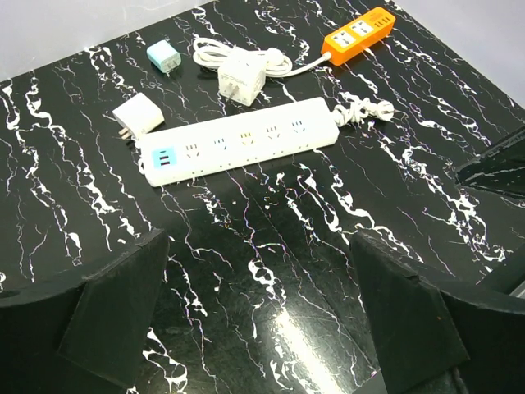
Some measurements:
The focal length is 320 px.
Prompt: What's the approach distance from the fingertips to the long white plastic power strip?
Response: 30.1 cm

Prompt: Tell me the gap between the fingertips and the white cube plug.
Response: 41.3 cm

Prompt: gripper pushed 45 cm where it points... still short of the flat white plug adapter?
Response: no

